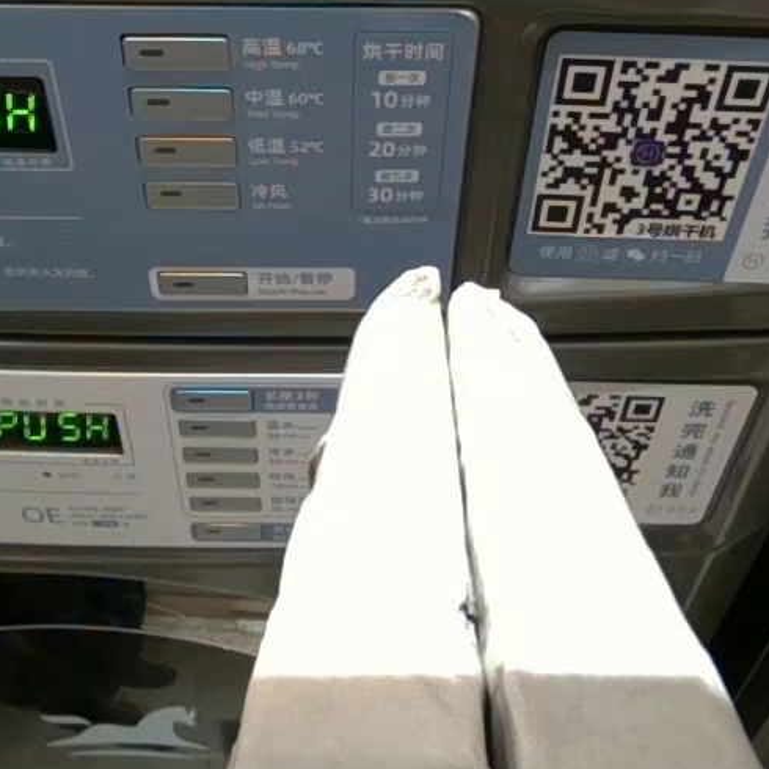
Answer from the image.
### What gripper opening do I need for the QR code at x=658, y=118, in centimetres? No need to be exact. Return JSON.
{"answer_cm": 6}

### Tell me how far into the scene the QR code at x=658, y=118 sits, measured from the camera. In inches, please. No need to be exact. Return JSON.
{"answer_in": 11}

